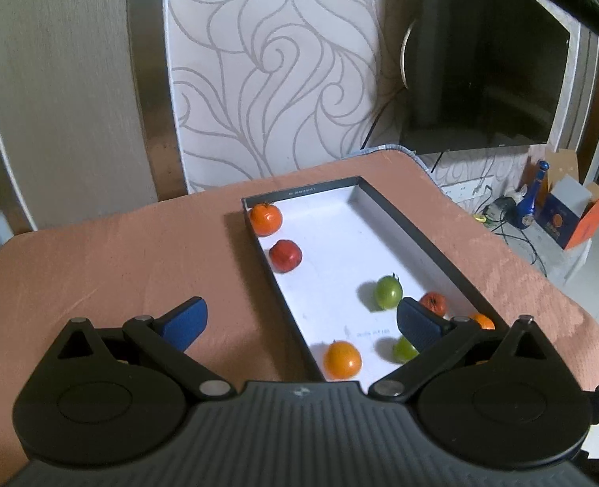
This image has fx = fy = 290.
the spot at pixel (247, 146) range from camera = 0.55 meters
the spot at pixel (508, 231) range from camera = 0.98 meters
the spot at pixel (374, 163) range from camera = 0.56 meters
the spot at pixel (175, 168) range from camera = 0.46 meters
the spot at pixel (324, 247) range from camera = 0.35 meters
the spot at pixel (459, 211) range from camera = 0.43 meters
